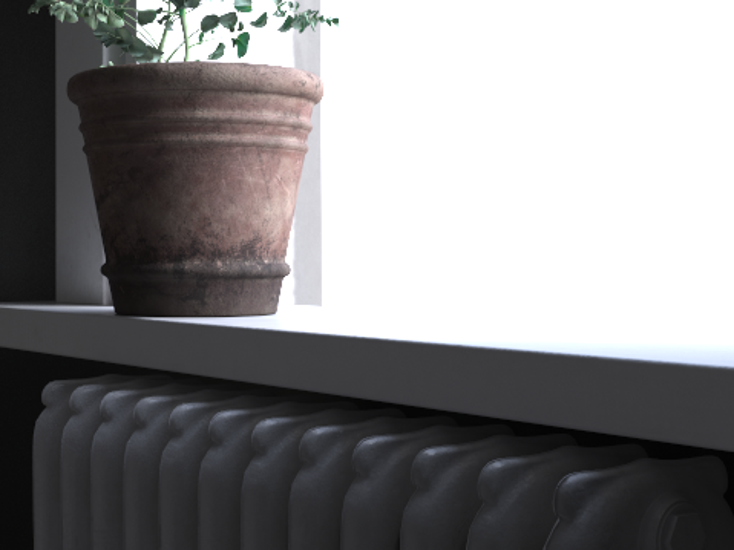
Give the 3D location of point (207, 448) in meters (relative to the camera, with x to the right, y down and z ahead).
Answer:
(-0.19, 0.21, 1.62)

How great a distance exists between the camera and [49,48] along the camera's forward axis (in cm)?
269

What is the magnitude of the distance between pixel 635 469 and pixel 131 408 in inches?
30.8

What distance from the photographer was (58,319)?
2.02 m

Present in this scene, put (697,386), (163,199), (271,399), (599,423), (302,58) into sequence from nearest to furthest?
(697,386) → (599,423) → (271,399) → (163,199) → (302,58)

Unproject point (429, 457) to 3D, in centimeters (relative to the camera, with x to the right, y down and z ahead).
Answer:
(6, 17, 128)

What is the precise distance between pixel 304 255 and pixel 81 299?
0.45 metres

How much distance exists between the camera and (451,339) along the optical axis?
4.67ft

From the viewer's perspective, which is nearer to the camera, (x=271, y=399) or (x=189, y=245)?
(x=271, y=399)

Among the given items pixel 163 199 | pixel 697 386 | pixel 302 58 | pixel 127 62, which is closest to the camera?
pixel 697 386

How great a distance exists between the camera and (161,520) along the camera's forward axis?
1.61m

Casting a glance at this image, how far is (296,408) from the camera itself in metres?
1.61

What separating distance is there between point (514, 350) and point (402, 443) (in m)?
0.16

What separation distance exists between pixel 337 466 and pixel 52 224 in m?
1.44

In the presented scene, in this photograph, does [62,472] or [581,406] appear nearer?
[581,406]

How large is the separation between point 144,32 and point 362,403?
2.42 ft

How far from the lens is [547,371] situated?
1258 millimetres

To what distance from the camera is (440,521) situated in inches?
50.0

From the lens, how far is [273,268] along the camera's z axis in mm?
1894

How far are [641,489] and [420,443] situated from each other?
0.27 meters

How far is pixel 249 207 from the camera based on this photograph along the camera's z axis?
1850 millimetres

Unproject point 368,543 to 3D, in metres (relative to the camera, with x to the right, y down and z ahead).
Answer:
(0.00, 0.26, 1.33)
